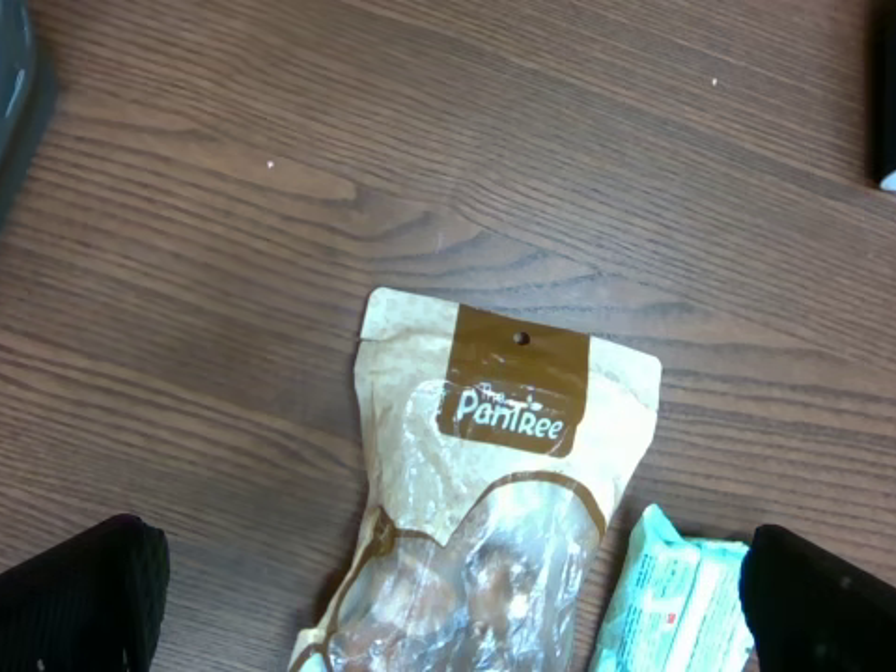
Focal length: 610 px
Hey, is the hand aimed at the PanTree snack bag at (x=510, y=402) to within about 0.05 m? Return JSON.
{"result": false}
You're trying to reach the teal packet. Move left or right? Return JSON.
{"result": "right"}
